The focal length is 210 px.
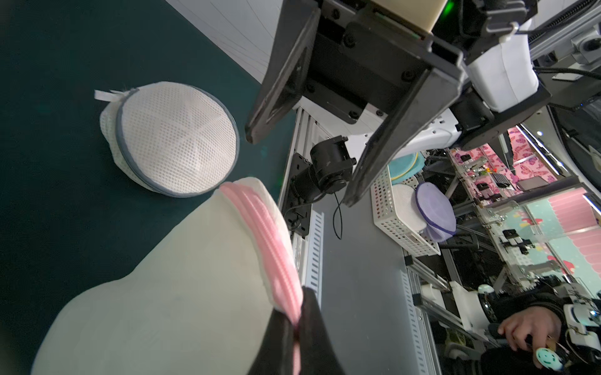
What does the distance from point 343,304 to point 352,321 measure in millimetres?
35

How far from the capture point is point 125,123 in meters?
0.249

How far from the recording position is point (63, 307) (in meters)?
0.195

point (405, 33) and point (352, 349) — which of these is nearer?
point (405, 33)

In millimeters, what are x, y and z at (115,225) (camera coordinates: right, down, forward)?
(-212, 49, 245)

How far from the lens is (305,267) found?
404mm

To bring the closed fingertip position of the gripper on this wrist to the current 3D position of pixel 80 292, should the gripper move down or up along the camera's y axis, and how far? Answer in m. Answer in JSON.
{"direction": "down", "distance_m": 0.052}

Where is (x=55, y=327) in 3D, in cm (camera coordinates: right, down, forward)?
(-21.0, 12.0, 18.4)

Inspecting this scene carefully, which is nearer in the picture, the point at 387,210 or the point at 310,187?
the point at 310,187

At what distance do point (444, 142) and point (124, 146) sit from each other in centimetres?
49.5

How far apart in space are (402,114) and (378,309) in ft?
1.674

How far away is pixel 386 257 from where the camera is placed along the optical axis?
2.063ft

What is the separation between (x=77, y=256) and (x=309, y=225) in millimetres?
346

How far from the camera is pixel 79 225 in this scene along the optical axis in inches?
8.86

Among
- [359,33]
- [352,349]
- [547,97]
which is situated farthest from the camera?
[352,349]

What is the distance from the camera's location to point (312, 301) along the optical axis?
84mm

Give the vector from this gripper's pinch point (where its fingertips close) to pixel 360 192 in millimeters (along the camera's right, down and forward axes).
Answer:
(39, -44, 35)

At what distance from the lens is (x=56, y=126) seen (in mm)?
248

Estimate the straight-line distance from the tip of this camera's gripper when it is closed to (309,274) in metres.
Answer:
0.331

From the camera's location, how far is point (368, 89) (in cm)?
15.6

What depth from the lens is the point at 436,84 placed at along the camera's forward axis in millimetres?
121

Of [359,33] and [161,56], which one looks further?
[161,56]

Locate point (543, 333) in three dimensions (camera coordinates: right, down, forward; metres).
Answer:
(0.565, 0.329, 0.483)

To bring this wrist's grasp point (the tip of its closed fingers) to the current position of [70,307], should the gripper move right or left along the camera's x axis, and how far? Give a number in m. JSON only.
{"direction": "left", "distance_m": 0.207}

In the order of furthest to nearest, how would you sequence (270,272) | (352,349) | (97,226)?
(352,349)
(97,226)
(270,272)

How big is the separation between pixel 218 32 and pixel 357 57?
575 millimetres

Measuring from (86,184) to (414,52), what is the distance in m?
0.343
